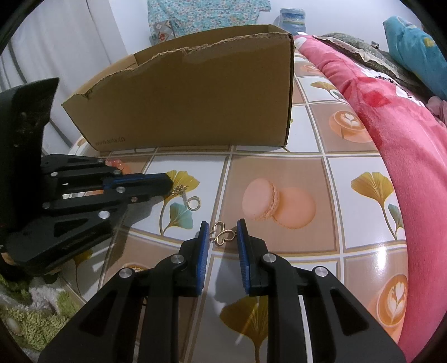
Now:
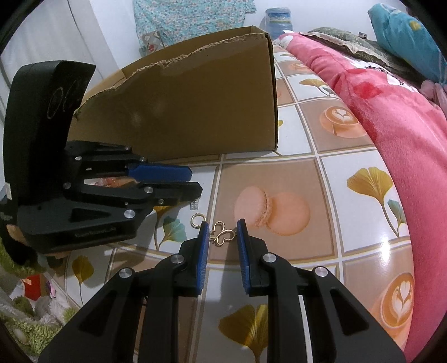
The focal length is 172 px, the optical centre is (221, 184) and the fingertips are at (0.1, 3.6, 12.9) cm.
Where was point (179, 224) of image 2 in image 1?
[185, 211]
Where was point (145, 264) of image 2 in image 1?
[150, 248]
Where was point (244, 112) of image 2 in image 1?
[259, 106]
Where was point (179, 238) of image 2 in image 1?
[185, 224]
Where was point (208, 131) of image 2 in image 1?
[222, 121]
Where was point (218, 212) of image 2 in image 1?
[226, 202]
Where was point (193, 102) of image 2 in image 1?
[210, 91]
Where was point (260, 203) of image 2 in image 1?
[268, 196]
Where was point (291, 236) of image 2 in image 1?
[296, 229]
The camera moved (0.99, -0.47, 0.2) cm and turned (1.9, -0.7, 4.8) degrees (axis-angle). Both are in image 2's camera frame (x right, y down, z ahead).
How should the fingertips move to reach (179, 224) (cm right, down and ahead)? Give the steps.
Match in image 1: (185, 211)
Lens distortion: too large to triangulate
Estimated depth ≈ 14.4 cm
Right of the camera ≈ -3.7 cm
Down from the camera ≈ 3.5 cm
Offset = (right, down, depth) - fingertips = (-3.7, 3.5, 14.4) - (0.1, 3.6, 12.9) = (-3.8, -0.1, 1.5) cm
Between the fingers? maybe
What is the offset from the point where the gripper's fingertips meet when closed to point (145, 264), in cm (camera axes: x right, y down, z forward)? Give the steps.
Match in image 1: (150, 248)
Lens distortion: too large to triangulate
Estimated depth ≈ 12.7 cm
Right of the camera ≈ -6.5 cm
Down from the camera ≈ 6.9 cm
Offset = (right, down, depth) - fingertips = (-6.5, 6.9, 12.7) - (0.1, 3.6, 12.9) = (-6.6, 3.3, -0.2) cm
Between the fingers? no
